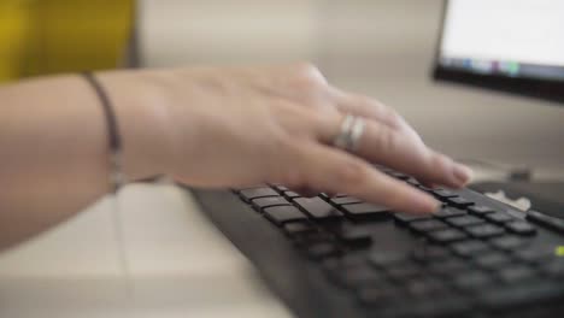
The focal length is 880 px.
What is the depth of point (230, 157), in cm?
43.0
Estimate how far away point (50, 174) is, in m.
0.40
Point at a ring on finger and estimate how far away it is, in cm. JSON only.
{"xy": [350, 133], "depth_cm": 45.3}
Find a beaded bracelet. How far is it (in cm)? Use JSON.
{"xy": [112, 134], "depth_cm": 40.5}
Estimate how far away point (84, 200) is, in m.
0.41
